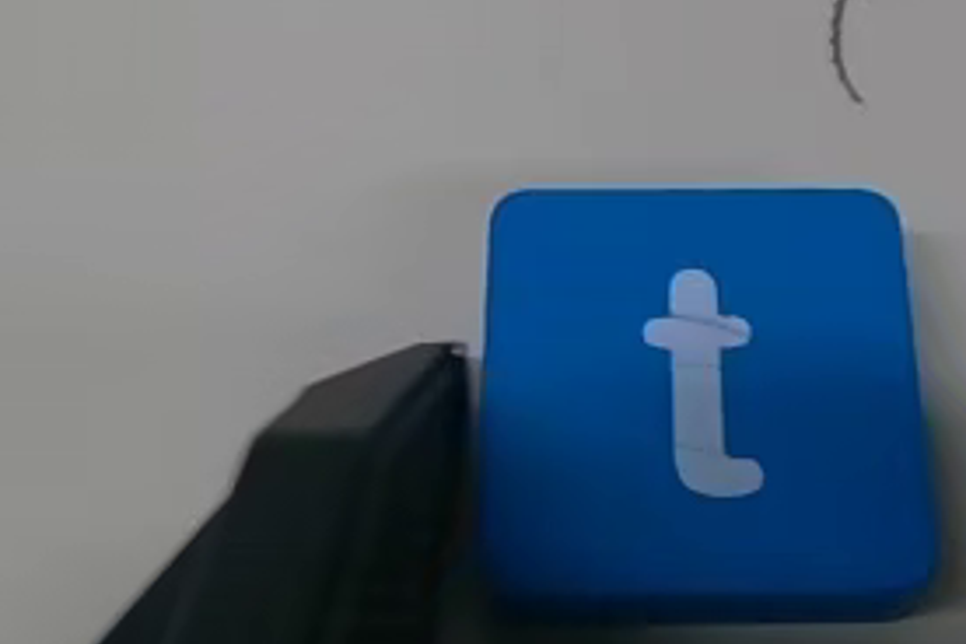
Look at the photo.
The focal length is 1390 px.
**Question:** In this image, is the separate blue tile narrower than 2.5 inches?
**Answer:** yes

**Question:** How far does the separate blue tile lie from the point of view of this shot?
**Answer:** Roughly 4.0 inches.

